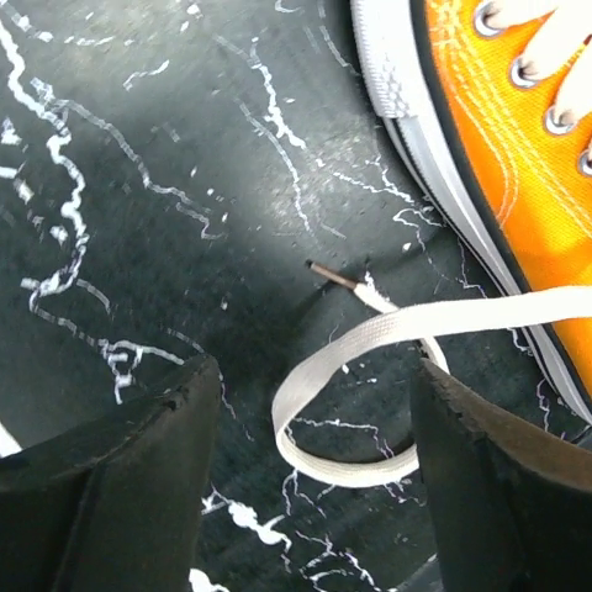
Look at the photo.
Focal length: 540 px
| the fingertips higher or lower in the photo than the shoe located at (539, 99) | Lower. |
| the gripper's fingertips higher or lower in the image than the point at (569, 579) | Higher. |
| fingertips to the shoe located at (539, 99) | 10 centimeters. |
